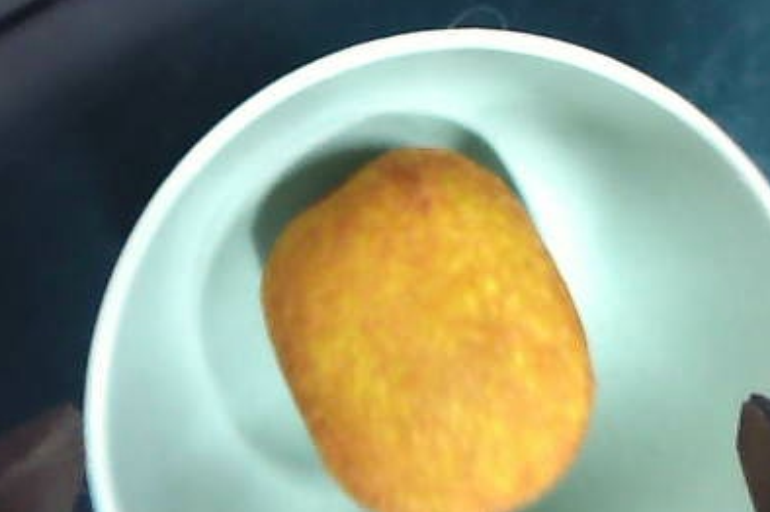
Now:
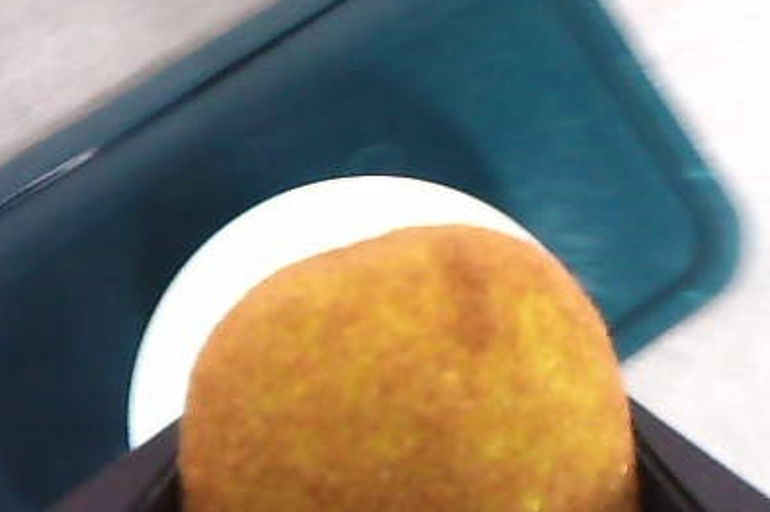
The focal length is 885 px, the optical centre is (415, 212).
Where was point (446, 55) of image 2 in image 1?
out of view
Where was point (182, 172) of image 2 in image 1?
[193, 29]
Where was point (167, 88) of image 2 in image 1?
out of view
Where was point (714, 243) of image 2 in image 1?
out of view
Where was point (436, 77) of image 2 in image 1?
out of view
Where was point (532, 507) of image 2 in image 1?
moved
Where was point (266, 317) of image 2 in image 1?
moved
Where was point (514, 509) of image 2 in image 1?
moved
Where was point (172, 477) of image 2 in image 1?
on the gripper
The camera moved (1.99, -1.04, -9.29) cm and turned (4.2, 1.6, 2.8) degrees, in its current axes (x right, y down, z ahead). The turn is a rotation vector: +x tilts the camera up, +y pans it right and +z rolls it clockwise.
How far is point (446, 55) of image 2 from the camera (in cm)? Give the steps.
Match in image 1: out of view, so can't triangulate
Estimated depth ≈ 29.8 cm
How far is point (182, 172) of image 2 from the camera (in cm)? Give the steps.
Match in image 1: (193, 29)
Lens distortion: small
Corrected for the turn = (193, 29) rotated by (-4.2, -1.6, -2.8) degrees = (162, 106)
Disparity in y = 106 - 172 = -66 px
Pixels from centre = 106 - 212 = -106 px
Depth = (focal length * move down - pixels from centre * move ahead) / disparity = (885 * (-1.04) - (-106) * (-9.29)) / (-66) = (-920.4 - 984.74) / (-66) = -1905.14 / (-66) = 28.9 cm
